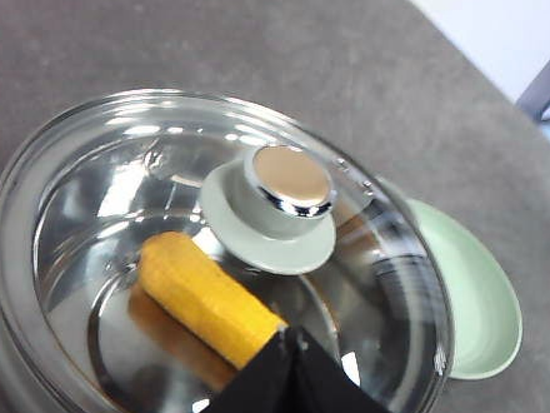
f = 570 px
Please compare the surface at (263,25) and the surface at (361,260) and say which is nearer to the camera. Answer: surface at (361,260)
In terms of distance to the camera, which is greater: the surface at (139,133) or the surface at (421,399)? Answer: surface at (139,133)
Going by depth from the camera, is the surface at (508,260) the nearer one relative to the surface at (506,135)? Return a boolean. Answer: true
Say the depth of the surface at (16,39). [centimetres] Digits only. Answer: 55.1
